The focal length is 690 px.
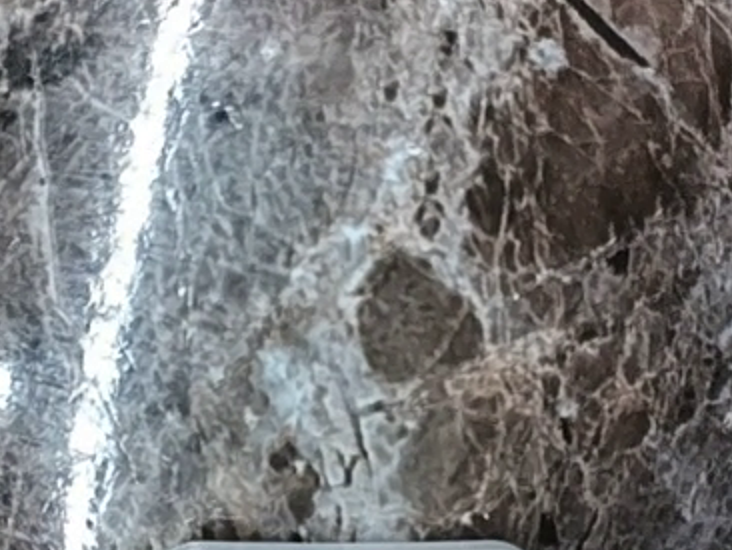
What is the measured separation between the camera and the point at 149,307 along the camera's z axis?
89 millimetres

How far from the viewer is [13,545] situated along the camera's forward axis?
9.0 centimetres

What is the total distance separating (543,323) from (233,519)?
0.165 feet

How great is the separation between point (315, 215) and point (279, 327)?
15 mm

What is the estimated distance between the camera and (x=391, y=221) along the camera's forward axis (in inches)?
3.50

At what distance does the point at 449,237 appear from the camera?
0.292 ft

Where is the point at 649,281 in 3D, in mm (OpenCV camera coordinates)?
(39, 0, 89)

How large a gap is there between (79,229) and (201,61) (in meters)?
0.028

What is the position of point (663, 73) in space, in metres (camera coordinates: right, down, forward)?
(0.042, -0.029, 0.088)

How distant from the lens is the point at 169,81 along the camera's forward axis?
0.089 meters

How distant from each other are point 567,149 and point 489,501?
49 mm

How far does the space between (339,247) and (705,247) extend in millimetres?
51

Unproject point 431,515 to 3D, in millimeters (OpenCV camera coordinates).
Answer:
(9, 33, 90)

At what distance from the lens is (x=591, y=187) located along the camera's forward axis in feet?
0.290

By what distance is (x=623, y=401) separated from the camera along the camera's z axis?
8.9 centimetres

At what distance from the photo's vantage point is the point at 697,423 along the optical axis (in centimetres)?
8.9

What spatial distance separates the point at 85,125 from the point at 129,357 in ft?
0.109

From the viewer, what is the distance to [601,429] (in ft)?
0.292
